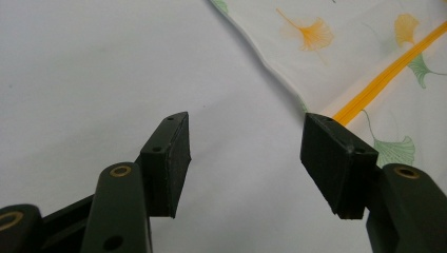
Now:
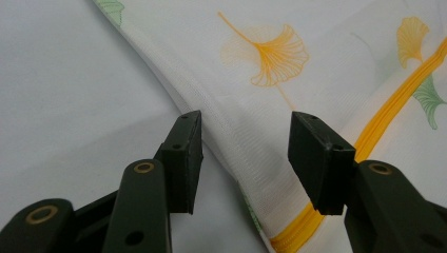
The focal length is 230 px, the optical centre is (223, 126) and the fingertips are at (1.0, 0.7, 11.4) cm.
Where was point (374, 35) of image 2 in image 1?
[379, 25]
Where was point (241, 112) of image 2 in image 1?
[295, 66]
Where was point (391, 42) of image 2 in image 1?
[390, 30]
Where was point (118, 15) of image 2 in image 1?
[225, 8]
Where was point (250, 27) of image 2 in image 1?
[296, 18]
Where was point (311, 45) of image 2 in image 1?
[335, 30]
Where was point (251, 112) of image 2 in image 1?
[299, 65]
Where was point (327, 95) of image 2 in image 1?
[347, 61]
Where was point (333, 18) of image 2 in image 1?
[350, 13]
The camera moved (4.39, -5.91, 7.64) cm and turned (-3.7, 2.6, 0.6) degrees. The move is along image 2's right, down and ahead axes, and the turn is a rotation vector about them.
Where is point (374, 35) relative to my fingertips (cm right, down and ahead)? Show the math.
Same point in image 1: (379, 25)
Lens distortion: small
Corrected for the turn = (379, 25) rotated by (3.7, -2.6, -0.6) degrees = (368, 8)
Disparity in y = 8 − 35 = -27 px
Pixels from centre = 8 − 126 = -118 px
Depth = (focal length × move down − pixels from centre × move ahead) / disparity = (230 × (-5.91) − (-118) × 7.64) / (-27) = (-1359.3 − (-901.52)) / (-27) = -457.78 / (-27) = 17.0 cm
Right of the camera ≈ 11.3 cm
Down from the camera ≈ -6.8 cm
From the fingertips = (right, down, depth) − fingertips = (11.3, -6.8, 17.0) − (1.0, 0.7, 11.4) = (10.3, -7.5, 5.6) cm
Between the fingers? no
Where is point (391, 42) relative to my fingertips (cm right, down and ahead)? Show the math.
Same point in image 1: (390, 30)
Lens distortion: small
Corrected for the turn = (390, 30) rotated by (3.7, -2.6, -0.6) degrees = (378, 14)
Disparity in y = 14 − 42 = -28 px
Pixels from centre = 14 − 126 = -112 px
Depth = (focal length × move down − pixels from centre × move ahead) / disparity = (230 × (-5.91) − (-112) × 7.64) / (-28) = (-1359.3 − (-855.68)) / (-28) = -503.62 / (-28) = 18.0 cm
Right of the camera ≈ 13.3 cm
Down from the camera ≈ -6.7 cm
From the fingertips = (right, down, depth) − fingertips = (13.3, -6.7, 18.0) − (1.0, 0.7, 11.4) = (12.3, -7.4, 6.6) cm
Between the fingers? no
